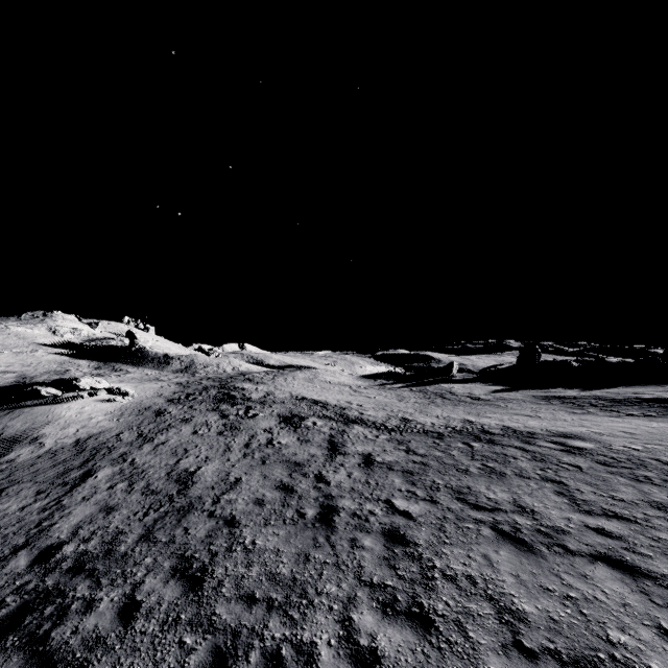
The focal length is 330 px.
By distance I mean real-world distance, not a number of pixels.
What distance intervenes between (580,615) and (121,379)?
44146 millimetres

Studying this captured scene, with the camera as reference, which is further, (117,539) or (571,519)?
(117,539)

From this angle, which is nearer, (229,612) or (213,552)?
(229,612)

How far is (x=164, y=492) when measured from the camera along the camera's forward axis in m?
10.8

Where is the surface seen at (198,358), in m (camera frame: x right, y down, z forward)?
(-22.93, 4.16, 56.66)

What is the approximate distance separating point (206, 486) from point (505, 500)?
9030 mm

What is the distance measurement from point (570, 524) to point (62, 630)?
983 centimetres

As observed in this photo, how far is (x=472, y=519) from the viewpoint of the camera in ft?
25.8

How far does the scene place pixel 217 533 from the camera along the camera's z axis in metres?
7.97

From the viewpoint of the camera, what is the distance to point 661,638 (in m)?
4.48

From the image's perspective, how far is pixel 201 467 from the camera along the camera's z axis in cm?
1288

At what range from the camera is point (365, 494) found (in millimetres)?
9641

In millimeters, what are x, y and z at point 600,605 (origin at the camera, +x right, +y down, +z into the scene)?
(4055, 4134, 5078)

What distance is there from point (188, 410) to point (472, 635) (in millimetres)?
21219

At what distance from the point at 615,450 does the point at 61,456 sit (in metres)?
23.1

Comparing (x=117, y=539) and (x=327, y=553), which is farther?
(x=117, y=539)

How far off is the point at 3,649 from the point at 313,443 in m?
11.1

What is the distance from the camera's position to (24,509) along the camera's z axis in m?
10.2

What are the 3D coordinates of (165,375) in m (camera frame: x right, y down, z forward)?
(-22.51, 5.50, 44.59)

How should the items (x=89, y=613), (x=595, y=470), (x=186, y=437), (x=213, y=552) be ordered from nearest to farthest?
(x=89, y=613)
(x=213, y=552)
(x=595, y=470)
(x=186, y=437)

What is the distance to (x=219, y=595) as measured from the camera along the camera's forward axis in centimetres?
586

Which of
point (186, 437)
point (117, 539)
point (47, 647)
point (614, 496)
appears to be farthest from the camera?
point (186, 437)

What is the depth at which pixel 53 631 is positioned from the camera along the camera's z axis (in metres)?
5.34
